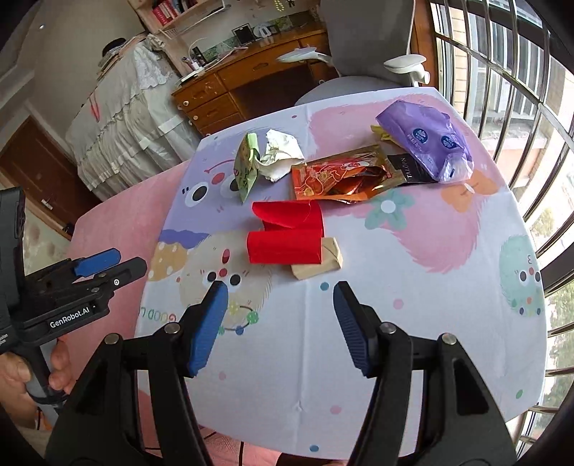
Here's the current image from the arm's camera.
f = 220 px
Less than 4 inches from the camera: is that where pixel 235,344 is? No.
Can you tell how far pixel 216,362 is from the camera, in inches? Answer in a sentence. Relative to the camera, pixel 216,362 sits at a depth of 9.6 inches.
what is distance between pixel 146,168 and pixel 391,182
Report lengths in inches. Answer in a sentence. As the crow flies, pixel 146,168 to pixel 391,182 is 72.2 inches.
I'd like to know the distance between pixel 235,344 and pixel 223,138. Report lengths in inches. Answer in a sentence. The Euclidean distance from pixel 235,344 to pixel 223,138 measures 19.1 inches.
